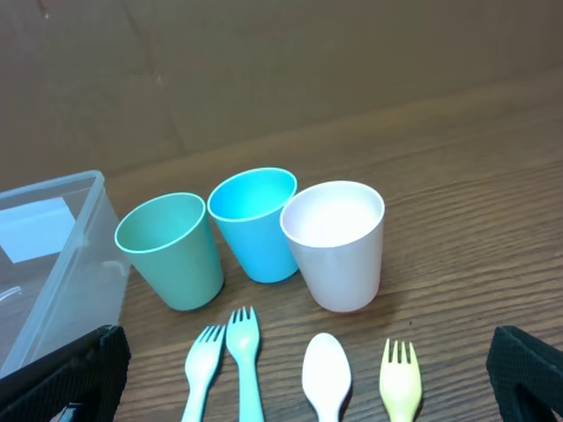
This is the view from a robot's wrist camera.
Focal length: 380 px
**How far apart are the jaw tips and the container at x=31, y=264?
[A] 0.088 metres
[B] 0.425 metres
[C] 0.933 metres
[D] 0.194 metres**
B

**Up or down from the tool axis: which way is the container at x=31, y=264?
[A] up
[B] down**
B

